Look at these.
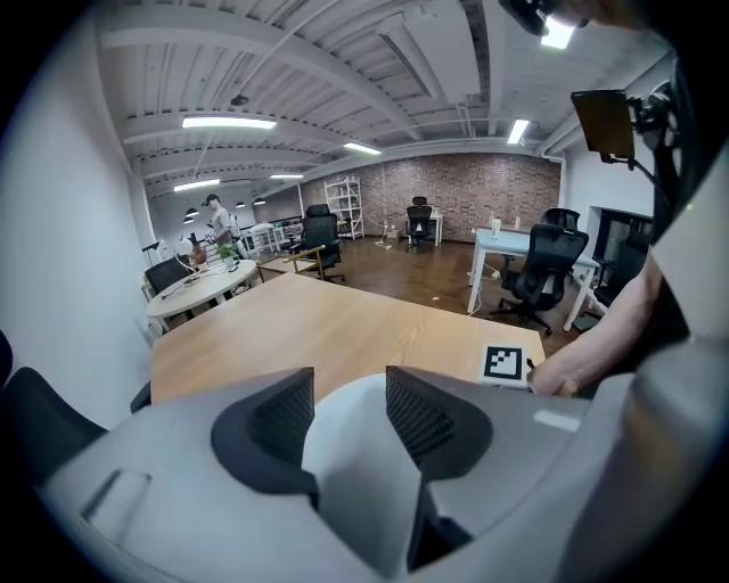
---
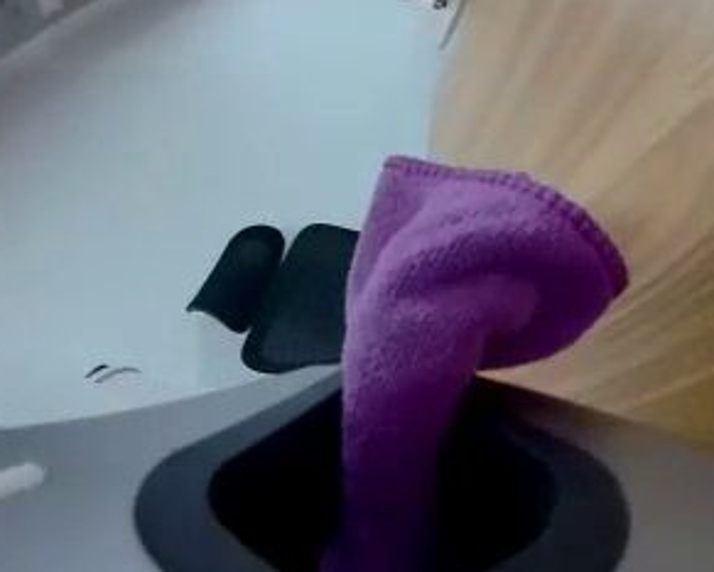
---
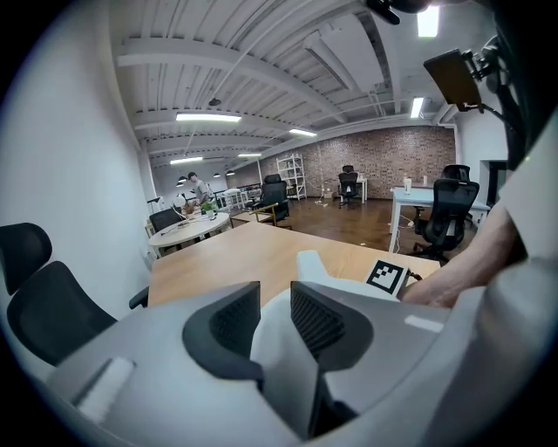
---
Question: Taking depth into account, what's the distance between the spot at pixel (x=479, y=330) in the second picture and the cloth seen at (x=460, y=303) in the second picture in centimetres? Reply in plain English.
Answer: Straight-line distance, the spot at pixel (x=479, y=330) in the second picture to the cloth seen at (x=460, y=303) in the second picture: 0.8 cm.

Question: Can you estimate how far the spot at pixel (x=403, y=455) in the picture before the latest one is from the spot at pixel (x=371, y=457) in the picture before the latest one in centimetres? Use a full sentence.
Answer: The straight-line distance between the spot at pixel (x=371, y=457) in the picture before the latest one and the spot at pixel (x=403, y=455) in the picture before the latest one is 0.7 cm.

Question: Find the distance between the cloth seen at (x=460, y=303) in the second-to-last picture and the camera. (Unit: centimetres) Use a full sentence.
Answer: The depth of the cloth seen at (x=460, y=303) in the second-to-last picture is 7.6 cm.

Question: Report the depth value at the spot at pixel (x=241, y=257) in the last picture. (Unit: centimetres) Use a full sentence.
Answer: From where the picture was taken, the spot at pixel (x=241, y=257) in the last picture is about 61.0 cm away.

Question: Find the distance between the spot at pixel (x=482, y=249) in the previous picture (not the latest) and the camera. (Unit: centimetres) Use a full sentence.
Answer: The photo places the spot at pixel (x=482, y=249) in the previous picture (not the latest) at a depth of 7.3 cm.

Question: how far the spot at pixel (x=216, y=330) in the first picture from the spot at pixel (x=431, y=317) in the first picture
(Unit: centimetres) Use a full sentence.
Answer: A string stretched from the spot at pixel (x=216, y=330) in the first picture to the spot at pixel (x=431, y=317) in the first picture would measure 78.0 cm.

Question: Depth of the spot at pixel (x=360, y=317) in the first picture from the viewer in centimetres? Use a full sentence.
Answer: By my estimate, the spot at pixel (x=360, y=317) in the first picture is 56.6 cm from the camera.

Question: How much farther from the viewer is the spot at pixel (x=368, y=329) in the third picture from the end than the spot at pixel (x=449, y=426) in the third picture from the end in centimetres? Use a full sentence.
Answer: Along the optical axis, the spot at pixel (x=368, y=329) in the third picture from the end is offset behind the spot at pixel (x=449, y=426) in the third picture from the end by 44.9 cm.

